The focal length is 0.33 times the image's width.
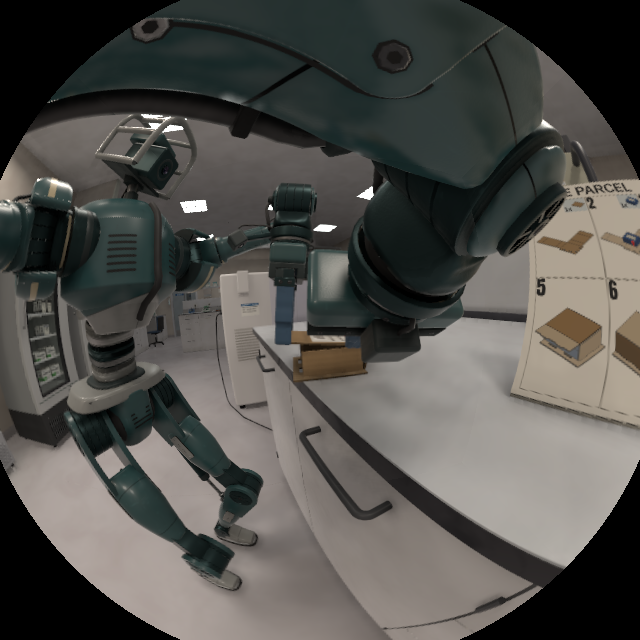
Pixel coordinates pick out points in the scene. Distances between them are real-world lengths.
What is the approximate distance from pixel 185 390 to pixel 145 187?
2.58m

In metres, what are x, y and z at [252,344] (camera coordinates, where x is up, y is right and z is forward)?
(-0.220, -0.605, 1.812)

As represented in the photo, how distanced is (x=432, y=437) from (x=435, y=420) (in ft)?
0.08

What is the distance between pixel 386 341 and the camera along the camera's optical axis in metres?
0.12

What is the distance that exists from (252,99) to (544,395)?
0.26 meters

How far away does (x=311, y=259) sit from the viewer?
0.13m

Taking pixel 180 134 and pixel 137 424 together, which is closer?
pixel 137 424

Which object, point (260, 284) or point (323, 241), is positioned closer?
point (260, 284)

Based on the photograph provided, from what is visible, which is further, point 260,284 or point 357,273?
point 260,284

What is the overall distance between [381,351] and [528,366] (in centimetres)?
18.2

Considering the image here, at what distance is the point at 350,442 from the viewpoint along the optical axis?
0.16m

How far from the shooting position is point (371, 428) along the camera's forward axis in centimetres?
15.4

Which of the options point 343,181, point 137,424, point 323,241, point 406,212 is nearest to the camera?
point 406,212

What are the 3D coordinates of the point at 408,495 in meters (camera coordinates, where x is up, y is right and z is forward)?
(-0.113, 0.057, 0.093)

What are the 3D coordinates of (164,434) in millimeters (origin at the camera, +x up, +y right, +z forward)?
(-324, -440, 418)

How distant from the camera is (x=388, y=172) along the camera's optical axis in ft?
0.20

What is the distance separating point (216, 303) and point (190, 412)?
198.34 inches

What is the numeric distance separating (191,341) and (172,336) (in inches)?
141.70

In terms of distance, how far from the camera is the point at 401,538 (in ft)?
0.39

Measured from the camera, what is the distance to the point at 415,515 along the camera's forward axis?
0.11m

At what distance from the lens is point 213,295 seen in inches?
286.29

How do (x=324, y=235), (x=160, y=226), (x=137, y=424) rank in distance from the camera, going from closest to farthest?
(x=160, y=226)
(x=137, y=424)
(x=324, y=235)

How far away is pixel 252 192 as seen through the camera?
3.56 meters
